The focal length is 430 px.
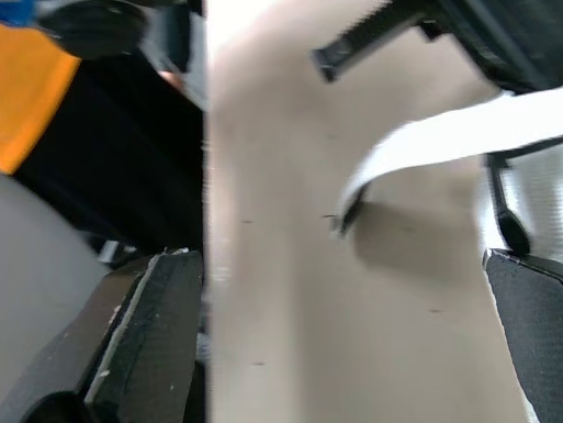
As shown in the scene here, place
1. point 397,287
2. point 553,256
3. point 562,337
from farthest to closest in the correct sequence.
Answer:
point 397,287, point 553,256, point 562,337

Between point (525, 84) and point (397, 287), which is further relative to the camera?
point (397, 287)

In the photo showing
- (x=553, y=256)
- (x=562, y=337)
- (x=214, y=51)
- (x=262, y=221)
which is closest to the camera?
(x=562, y=337)

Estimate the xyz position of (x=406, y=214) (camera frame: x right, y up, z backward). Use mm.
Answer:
(51, -1, -174)

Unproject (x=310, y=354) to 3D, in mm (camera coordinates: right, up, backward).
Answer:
(11, -57, -171)

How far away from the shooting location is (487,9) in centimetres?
12.1

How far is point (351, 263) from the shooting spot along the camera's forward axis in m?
0.18

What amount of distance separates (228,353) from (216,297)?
0.03 meters

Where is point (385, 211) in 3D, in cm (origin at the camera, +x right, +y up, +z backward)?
(4.4, 0.0, -18.1)

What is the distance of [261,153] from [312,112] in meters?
0.04

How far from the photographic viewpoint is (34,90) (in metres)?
0.53

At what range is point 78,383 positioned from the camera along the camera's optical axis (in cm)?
5.7

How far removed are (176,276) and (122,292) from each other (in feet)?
0.04

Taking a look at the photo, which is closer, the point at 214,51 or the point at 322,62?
the point at 322,62

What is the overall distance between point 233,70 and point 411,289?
0.22 metres

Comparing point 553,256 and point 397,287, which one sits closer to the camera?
point 553,256

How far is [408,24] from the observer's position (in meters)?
0.15

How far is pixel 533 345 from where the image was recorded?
0.259 ft

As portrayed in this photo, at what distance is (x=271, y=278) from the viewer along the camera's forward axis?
0.658 feet

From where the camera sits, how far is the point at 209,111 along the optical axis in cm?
30.5

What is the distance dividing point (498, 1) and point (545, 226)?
65 mm

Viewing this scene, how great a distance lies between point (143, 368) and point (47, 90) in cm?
56.7

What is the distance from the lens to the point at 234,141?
10.65 inches
